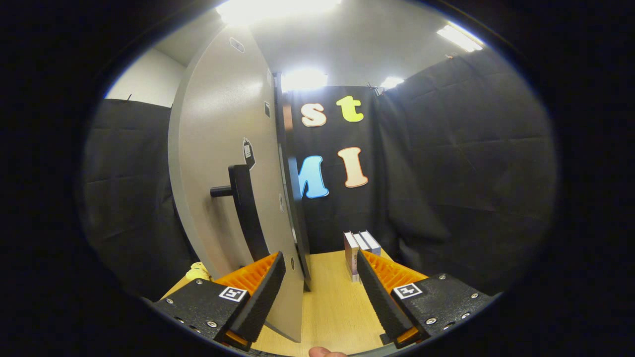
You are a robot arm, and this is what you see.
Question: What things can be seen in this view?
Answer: There is a grey door with a black handle, a wooden table, some book-like objects, colourful letters on a dark curtain, ceiling lights and two gripper fingers.

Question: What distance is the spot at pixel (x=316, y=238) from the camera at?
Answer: About 1027mm.

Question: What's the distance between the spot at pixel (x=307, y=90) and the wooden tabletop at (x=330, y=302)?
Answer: About 1433mm, straight-line.

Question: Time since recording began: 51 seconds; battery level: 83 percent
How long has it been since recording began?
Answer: It has been 51 seconds since recording began.

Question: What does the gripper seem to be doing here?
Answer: Opening or closing a door

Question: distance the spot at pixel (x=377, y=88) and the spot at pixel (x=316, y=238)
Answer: Around 1373mm, point to point.

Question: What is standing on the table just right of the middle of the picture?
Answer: It looks like a few upright books with white edges.

